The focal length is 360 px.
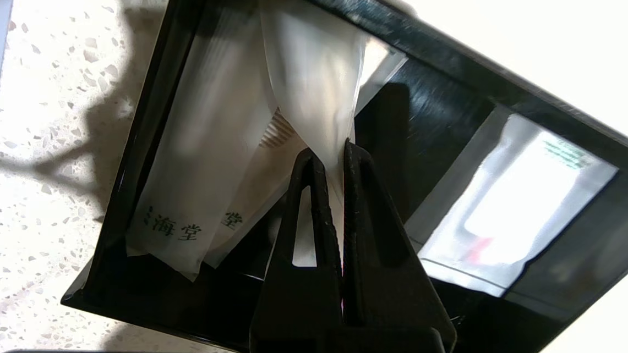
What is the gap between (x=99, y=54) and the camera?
146mm

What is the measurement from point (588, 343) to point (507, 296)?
121 mm

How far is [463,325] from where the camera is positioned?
213 mm

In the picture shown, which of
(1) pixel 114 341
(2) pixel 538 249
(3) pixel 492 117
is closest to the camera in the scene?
(3) pixel 492 117

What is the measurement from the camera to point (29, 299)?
7.61 inches

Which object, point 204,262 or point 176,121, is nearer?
point 176,121

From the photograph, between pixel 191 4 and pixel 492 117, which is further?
pixel 492 117

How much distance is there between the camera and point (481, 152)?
160 mm

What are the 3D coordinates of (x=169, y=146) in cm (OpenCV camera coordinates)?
(-5.7, -1.2, 13.9)

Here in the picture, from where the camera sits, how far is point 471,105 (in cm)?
15.9

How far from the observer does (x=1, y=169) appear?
16.2 cm

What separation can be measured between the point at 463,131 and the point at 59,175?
0.190 meters

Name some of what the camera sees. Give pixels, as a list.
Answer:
- limp translucent plastic packet (314, 81)

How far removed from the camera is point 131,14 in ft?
0.466

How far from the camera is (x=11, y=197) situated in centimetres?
16.8

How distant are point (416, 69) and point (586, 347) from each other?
0.251 m

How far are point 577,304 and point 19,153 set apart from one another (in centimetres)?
26.4

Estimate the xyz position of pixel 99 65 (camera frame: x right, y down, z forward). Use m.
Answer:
(-0.091, -0.047, 0.148)
